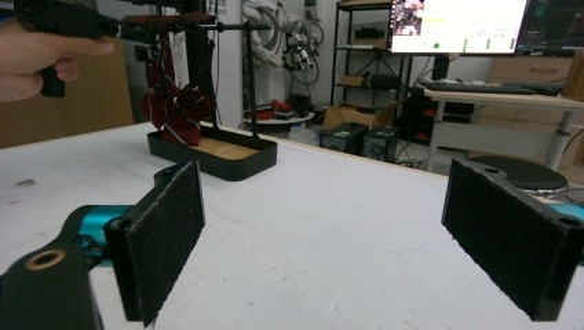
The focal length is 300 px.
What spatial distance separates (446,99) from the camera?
4.145ft

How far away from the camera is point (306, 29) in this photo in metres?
3.097

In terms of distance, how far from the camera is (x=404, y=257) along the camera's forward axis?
0.251 meters

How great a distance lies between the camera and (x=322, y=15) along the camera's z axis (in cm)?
322.4

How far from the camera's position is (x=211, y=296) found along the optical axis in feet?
0.679

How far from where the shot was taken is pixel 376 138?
5.636ft

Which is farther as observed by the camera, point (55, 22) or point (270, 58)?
point (270, 58)

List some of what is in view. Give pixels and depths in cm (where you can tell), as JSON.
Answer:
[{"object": "tie", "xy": [172, 106]}, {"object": "tray", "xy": [237, 164], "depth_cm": 37.4}]

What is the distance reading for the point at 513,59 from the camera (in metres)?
1.948

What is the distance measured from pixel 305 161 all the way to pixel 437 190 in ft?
0.609

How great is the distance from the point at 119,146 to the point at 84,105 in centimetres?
128.2

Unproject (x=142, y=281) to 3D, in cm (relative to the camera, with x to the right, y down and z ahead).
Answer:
(-3.2, 2.5, 6.4)

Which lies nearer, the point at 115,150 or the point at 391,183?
the point at 391,183

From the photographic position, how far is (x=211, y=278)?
0.730 ft

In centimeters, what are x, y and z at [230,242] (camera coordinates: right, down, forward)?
(-5.4, 6.9, 26.3)

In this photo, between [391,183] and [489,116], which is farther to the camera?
[489,116]

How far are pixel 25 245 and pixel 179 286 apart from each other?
15.1cm

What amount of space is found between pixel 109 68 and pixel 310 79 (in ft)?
7.357
